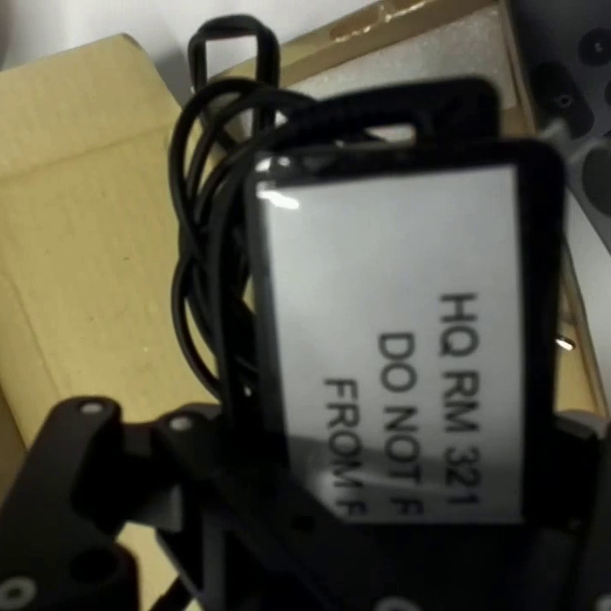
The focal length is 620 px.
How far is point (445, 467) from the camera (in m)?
0.115
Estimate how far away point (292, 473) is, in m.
0.120
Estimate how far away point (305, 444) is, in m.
0.118
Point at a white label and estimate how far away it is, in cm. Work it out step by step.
Position in the image: (394, 255)
Opposite edges: (278, 363), (521, 343)
Apparent size = sqrt((521 - 278)^2 + (363 - 343)^2) = 244 px
Real size ≈ 4.2 cm
Depth = focal length * real size / apparent size = 620 * 4.2 / 244 = 10.7 cm
